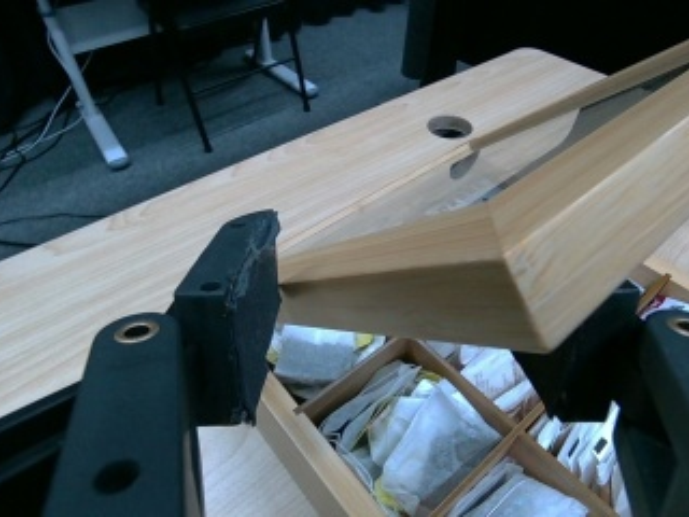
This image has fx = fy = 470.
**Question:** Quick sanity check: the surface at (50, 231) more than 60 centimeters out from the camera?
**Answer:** Yes.

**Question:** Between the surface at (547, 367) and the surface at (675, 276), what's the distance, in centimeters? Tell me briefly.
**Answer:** Estimated: 22.9 centimeters.

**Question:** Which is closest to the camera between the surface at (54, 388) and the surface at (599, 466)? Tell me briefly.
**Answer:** Closer: the surface at (599, 466)

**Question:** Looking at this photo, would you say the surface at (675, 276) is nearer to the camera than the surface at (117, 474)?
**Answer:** No.

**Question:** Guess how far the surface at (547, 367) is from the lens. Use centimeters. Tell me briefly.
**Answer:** It's 8.6 centimeters away.

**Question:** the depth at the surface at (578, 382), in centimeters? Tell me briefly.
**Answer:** Looks like 8.0 centimeters.

